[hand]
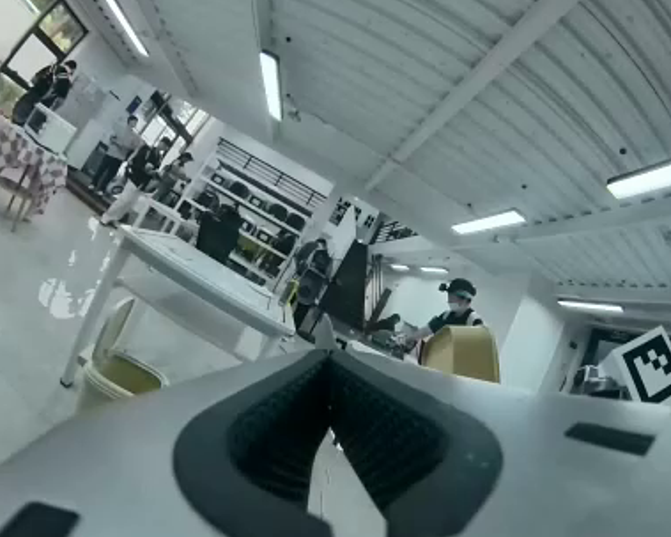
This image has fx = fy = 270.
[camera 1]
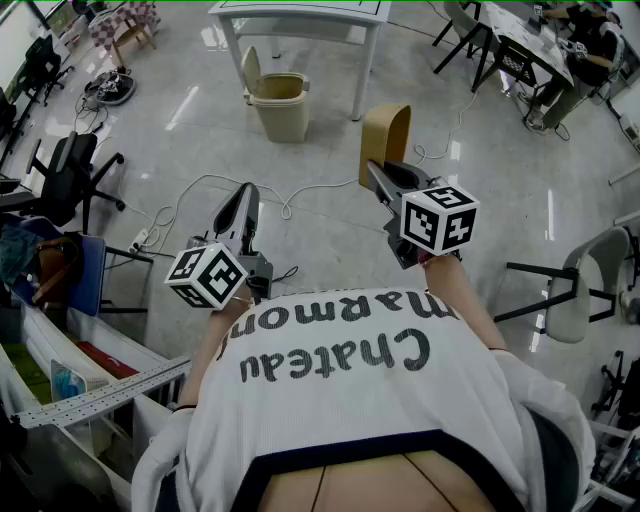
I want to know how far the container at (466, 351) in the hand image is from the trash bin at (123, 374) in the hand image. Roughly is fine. approximately 1.1 meters
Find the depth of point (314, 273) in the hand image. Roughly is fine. approximately 3.5 meters
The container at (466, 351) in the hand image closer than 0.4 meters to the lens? yep
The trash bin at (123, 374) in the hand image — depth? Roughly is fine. approximately 0.8 meters
